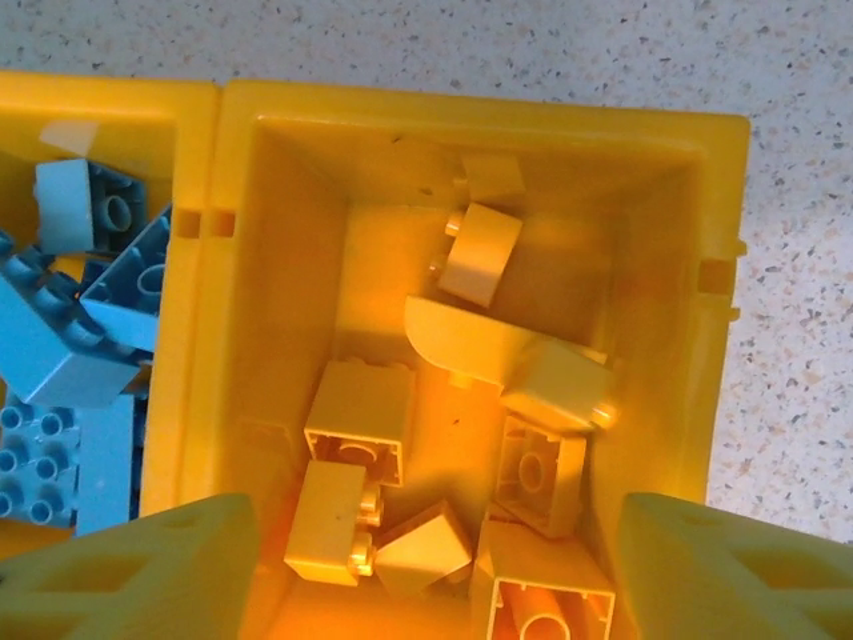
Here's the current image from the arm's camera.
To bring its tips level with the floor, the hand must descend 10.2 cm.
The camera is 19.4 cm above the floor.
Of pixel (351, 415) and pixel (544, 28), pixel (351, 415) is higher.
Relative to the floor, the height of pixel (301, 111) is 7.9 cm.
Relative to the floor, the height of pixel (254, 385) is 6.5 cm.
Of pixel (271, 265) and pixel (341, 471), pixel (271, 265) is higher.
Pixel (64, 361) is 6.2 cm above the floor.
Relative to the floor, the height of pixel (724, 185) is 7.7 cm.
